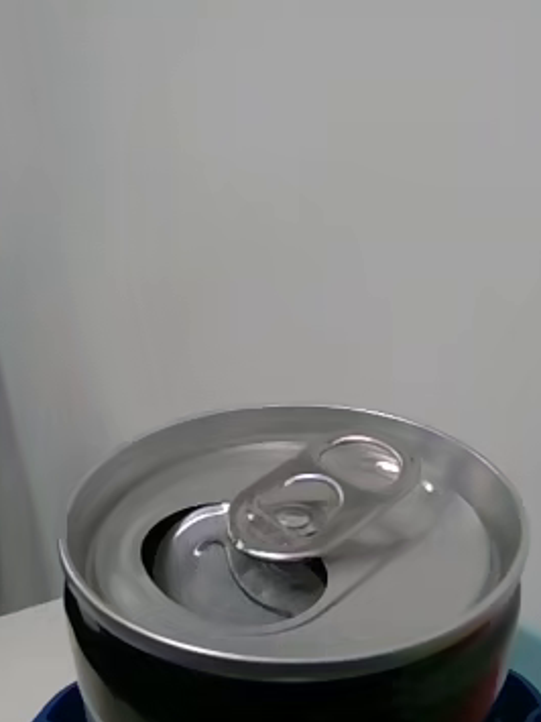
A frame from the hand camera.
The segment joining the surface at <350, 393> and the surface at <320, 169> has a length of 146 mm.
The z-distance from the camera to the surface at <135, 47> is 718 mm.
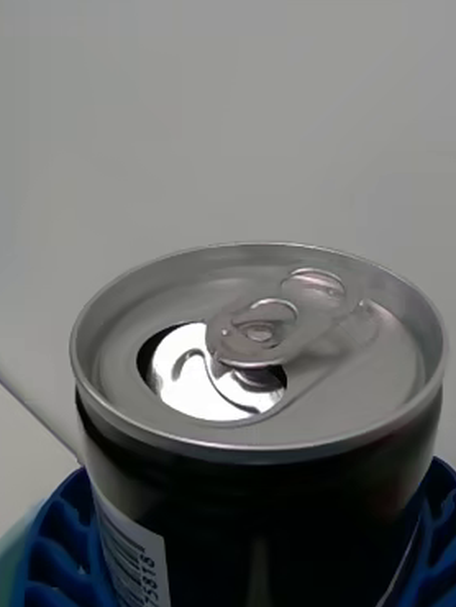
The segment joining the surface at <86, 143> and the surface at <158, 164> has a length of 72 mm.
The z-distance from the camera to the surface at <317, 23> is 251 mm.
